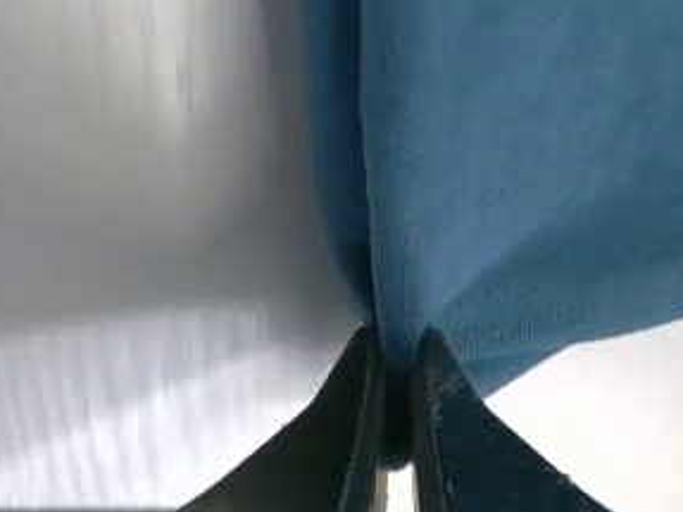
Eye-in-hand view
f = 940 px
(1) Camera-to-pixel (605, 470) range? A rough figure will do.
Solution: 23 cm
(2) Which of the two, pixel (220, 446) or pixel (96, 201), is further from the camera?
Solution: pixel (220, 446)
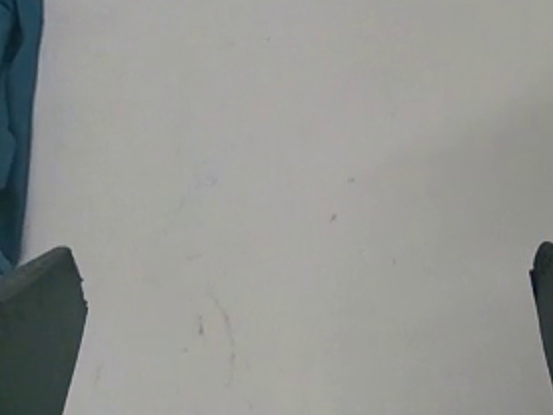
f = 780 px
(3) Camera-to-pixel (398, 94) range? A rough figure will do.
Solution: 32 cm
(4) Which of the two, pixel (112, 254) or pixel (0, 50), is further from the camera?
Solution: pixel (0, 50)
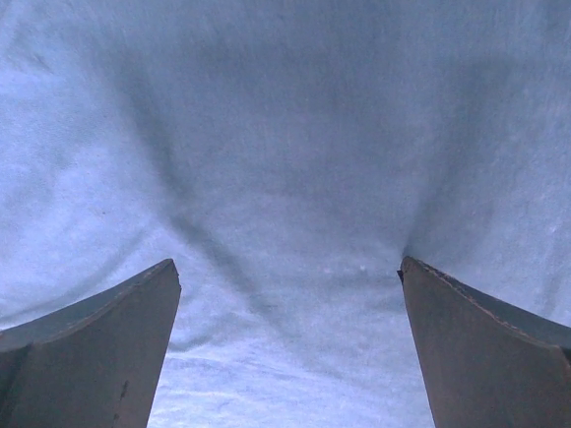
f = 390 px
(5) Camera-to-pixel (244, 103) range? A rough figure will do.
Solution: 14 cm
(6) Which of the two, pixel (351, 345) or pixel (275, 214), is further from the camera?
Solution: pixel (351, 345)
